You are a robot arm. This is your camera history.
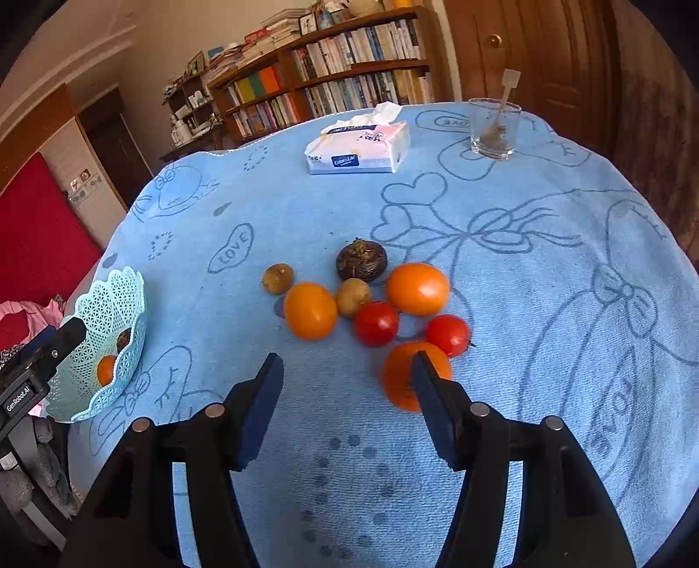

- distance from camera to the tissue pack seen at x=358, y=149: 299 millimetres
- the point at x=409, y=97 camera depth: 996 millimetres
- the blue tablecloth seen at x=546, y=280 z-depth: 165 millimetres
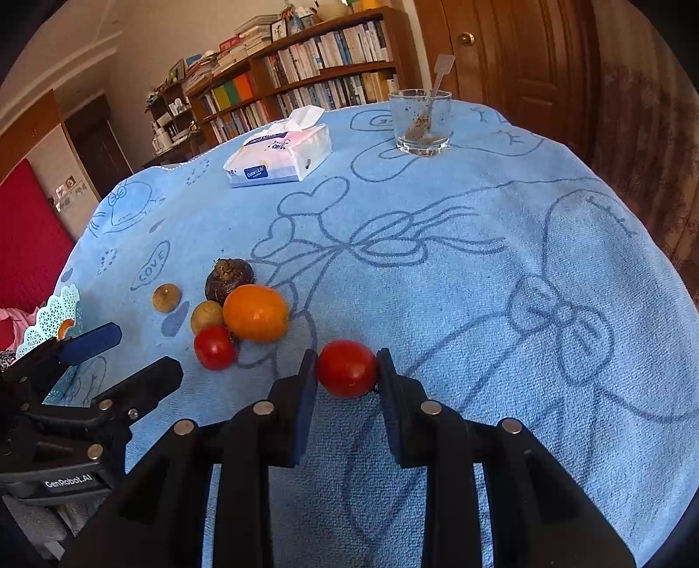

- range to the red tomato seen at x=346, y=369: 109 millimetres
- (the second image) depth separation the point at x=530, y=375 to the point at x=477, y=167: 127 millimetres
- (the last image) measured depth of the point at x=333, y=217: 229 millimetres
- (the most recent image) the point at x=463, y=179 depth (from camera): 224 millimetres
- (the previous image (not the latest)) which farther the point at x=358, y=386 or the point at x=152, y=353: the point at x=152, y=353
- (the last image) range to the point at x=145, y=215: 416 millimetres
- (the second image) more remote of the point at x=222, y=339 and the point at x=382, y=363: the point at x=222, y=339
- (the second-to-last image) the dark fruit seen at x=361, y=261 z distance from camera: 198 millimetres
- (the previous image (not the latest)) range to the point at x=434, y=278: 163 millimetres
